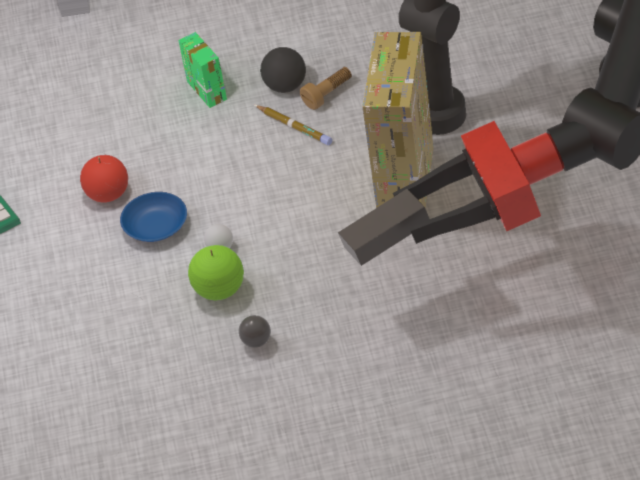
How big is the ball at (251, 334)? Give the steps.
True span ~ 4.2 cm
Edges: (243, 342), (266, 320)
Apparent span = sqrt((266 - 243)**2 + (342 - 320)**2) = 32 px
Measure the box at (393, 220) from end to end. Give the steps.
True span ~ 11.4 cm
Edges: (347, 250), (421, 203)
Apparent span = sqrt((421 - 347)**2 + (250 - 203)**2) = 88 px
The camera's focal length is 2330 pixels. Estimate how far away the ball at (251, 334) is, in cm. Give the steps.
Depth = focal length * true span / apparent span = 2330 * 4.2 / 32 = 305.8 cm
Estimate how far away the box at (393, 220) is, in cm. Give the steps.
Depth = focal length * true span / apparent span = 2330 * 11.4 / 88 = 301.8 cm
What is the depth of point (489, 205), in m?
2.975
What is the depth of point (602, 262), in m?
3.111
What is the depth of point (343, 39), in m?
3.473
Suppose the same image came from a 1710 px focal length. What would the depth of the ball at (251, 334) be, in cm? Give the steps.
Depth = focal length * true span / apparent span = 1710 * 4.2 / 32 = 224.4 cm
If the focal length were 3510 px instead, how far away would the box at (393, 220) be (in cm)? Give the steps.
Depth = focal length * true span / apparent span = 3510 * 11.4 / 88 = 454.7 cm
